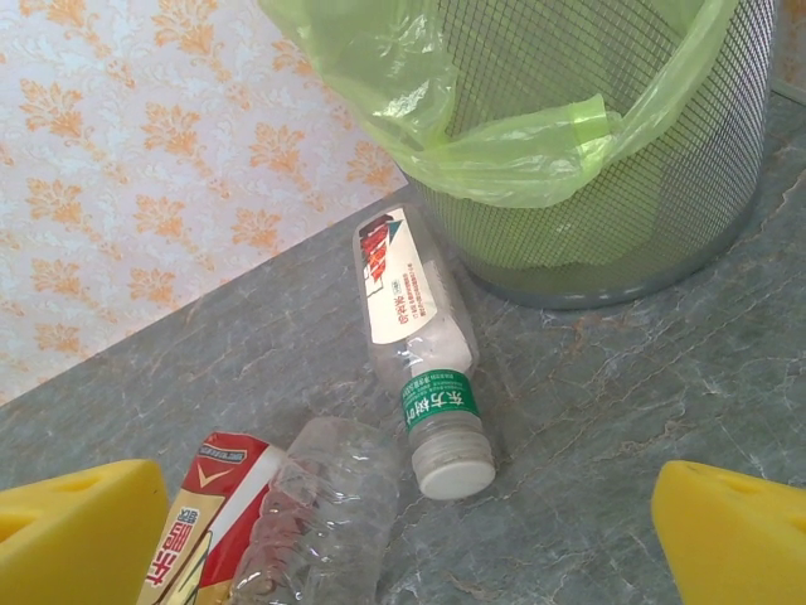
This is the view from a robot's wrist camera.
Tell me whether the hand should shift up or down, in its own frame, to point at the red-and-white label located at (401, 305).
down
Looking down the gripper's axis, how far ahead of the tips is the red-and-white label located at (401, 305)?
0.195 meters
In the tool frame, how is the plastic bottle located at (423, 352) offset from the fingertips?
0.008 meters right / 0.076 meters down / 0.168 meters forward
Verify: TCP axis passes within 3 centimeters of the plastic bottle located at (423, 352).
no
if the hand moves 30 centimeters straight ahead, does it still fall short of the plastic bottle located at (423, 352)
no
